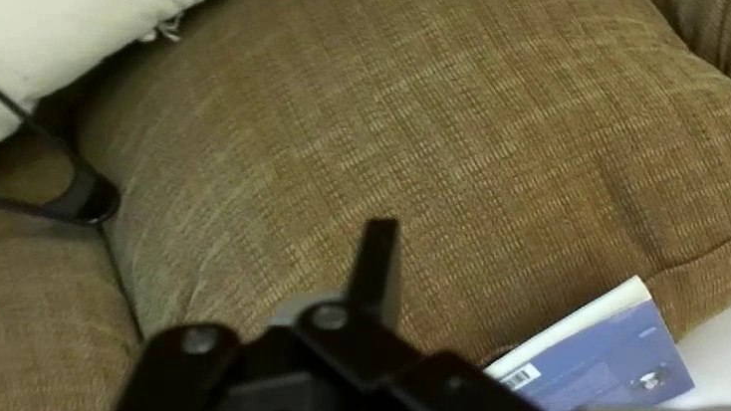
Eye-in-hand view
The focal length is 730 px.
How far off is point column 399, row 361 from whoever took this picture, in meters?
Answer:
around 0.101 m
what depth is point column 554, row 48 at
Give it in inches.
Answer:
around 22.3 in
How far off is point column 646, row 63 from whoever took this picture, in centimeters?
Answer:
around 55.2 cm
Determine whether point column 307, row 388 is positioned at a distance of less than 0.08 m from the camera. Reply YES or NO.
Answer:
NO
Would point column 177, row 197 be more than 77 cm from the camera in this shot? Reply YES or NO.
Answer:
NO
